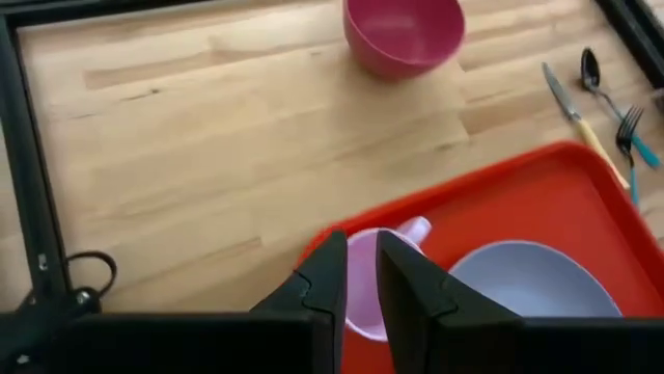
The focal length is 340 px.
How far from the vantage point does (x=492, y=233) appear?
40.7 cm

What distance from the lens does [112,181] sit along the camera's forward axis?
0.334m

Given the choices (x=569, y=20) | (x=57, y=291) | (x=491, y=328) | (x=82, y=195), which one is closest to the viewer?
(x=491, y=328)

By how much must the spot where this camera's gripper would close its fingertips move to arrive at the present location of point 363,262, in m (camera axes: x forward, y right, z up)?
(0.169, 0.014, -0.041)

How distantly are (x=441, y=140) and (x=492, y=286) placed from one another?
186mm

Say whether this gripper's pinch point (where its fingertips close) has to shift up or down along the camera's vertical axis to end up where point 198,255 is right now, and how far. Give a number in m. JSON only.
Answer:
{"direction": "down", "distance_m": 0.045}

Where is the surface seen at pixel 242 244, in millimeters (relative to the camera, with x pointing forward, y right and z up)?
(343, -94, -56)

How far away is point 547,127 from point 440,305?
521mm

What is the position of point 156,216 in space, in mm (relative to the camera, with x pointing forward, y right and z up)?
(333, -178, -27)

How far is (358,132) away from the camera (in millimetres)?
411

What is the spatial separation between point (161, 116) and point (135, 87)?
1.79 inches

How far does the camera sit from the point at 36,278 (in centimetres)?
28.9

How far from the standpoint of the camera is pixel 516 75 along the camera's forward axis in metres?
0.498

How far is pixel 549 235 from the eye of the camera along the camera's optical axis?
42.5cm

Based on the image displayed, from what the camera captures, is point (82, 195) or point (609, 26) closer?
point (82, 195)

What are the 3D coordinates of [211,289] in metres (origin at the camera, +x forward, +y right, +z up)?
(0.325, -0.120, -0.097)

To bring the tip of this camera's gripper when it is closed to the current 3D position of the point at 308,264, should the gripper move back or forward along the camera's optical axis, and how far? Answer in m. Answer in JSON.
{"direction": "back", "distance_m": 0.029}

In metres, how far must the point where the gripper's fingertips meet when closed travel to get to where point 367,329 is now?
0.178

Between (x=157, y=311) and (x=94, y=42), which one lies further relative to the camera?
(x=94, y=42)

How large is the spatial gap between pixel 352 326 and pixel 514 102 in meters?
0.405

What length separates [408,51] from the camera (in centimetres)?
44.6

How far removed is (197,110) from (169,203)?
10.9 cm

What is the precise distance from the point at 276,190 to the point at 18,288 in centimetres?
24.1

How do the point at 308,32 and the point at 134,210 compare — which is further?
the point at 308,32

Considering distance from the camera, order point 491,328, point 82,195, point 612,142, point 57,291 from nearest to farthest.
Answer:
1. point 491,328
2. point 57,291
3. point 82,195
4. point 612,142

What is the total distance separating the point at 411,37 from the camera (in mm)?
450

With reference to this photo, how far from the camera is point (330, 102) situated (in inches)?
16.35
